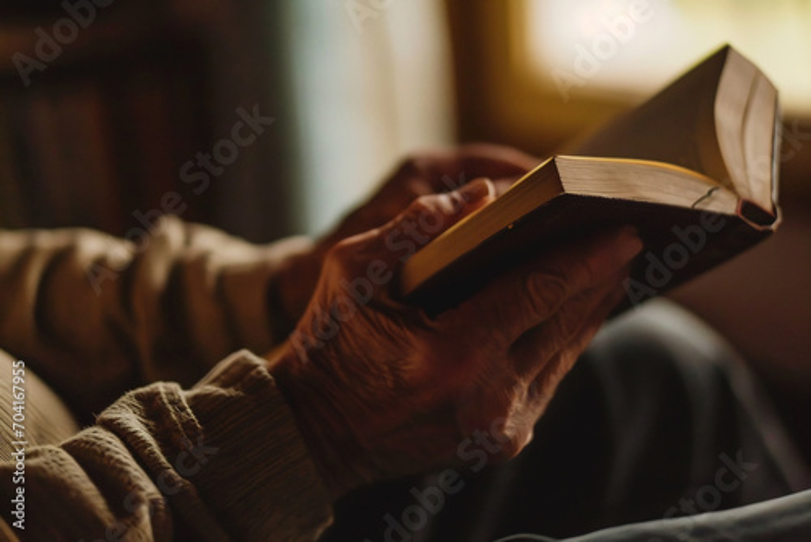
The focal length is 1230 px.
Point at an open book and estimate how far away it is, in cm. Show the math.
Position in the image: (631, 182)
Endpoints: (401, 289), (777, 127)
Size in the image = √((777 − 401)² + (289 − 127)²) = 409 px
True size ≈ 19.0 cm
Distance = focal length × true size / size in the image = 1230 × 19.0 / 409 = 57.1 cm
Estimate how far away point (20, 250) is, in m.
0.750
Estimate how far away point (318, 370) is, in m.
0.597
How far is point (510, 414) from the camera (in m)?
0.585
